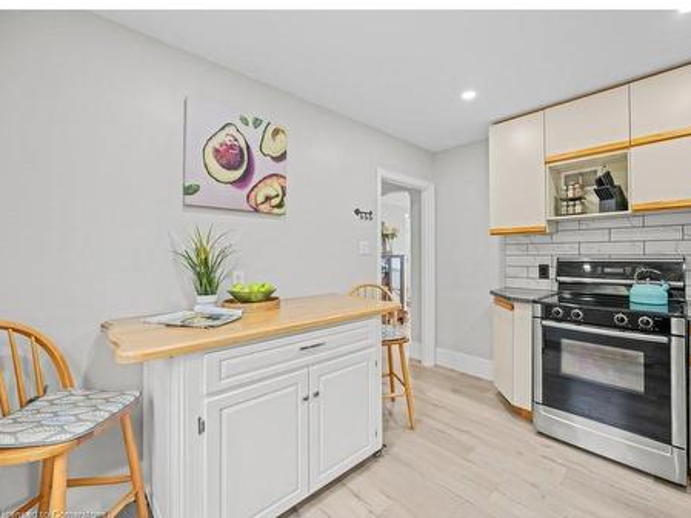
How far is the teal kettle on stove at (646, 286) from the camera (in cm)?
195.5
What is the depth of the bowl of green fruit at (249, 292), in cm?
175.8
